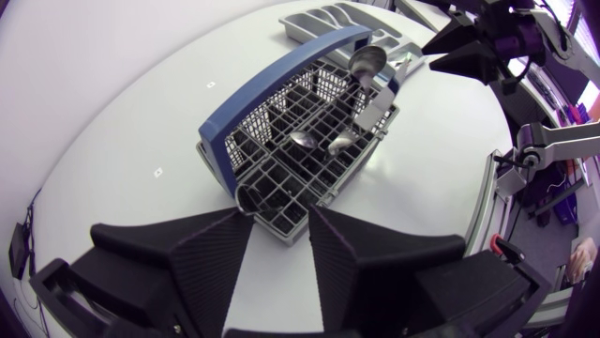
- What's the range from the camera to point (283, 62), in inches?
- 5.7 inches
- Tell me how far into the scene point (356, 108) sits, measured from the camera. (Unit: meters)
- 0.255 meters
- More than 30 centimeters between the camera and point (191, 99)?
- yes
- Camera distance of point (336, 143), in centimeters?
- 21.7 centimeters
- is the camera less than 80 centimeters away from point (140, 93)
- yes
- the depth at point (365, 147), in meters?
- 0.218 meters
